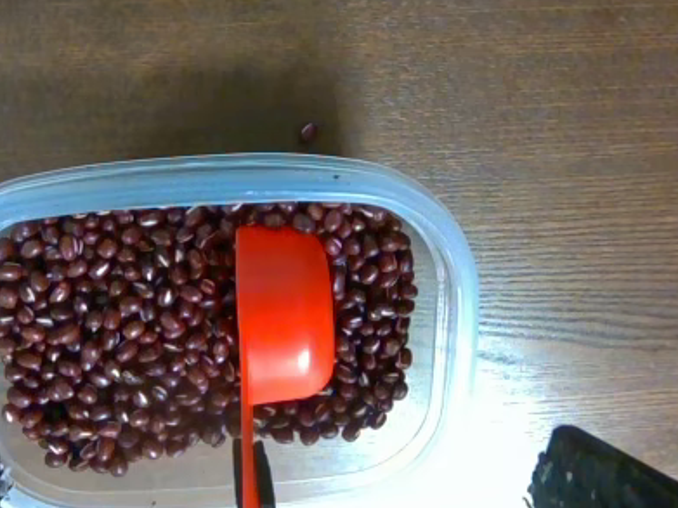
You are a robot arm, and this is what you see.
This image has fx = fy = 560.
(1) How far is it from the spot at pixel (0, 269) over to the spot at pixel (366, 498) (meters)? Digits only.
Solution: 0.137
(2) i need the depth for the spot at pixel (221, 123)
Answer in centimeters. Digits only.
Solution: 21.1
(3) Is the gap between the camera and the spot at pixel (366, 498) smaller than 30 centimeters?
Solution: Yes.
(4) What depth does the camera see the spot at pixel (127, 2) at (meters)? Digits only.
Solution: 0.192
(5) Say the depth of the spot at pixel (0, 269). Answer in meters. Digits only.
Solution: 0.159
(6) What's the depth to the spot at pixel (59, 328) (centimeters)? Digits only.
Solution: 17.1
